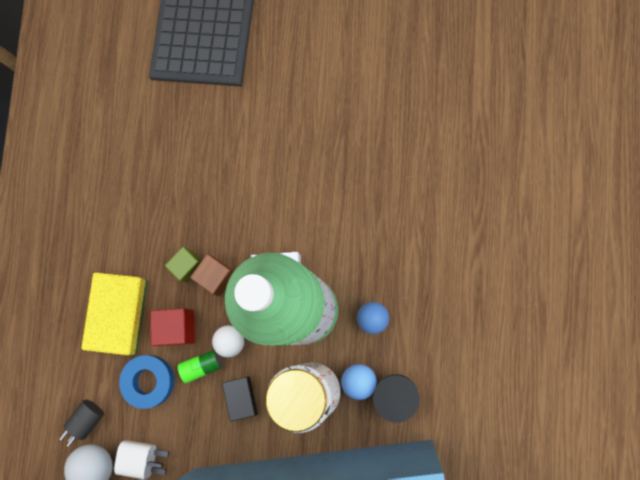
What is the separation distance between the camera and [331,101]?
0.913 metres

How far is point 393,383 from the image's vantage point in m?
0.811

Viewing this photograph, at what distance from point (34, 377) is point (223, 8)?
1.832ft

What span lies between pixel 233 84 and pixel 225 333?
0.336 metres

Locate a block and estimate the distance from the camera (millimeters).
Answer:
(212, 275), 858 millimeters

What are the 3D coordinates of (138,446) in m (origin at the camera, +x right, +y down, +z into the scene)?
(-0.226, 0.257, 0.846)

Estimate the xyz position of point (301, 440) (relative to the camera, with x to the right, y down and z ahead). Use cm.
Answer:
(-2.3, 25.1, 85.1)

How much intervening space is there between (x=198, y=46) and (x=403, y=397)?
539 millimetres

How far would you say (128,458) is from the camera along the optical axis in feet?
2.756

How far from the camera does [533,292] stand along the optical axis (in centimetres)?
84.5

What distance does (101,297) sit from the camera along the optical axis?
881mm

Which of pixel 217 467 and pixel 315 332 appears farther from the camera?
pixel 217 467

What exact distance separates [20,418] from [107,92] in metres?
0.456

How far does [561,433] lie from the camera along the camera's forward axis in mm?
817

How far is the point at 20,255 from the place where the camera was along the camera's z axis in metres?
0.932

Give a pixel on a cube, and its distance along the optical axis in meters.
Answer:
[172,327], 0.847 meters

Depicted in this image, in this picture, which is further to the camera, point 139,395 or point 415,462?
point 139,395

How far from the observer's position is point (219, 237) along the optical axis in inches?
35.55

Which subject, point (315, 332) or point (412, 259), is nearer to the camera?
point (315, 332)
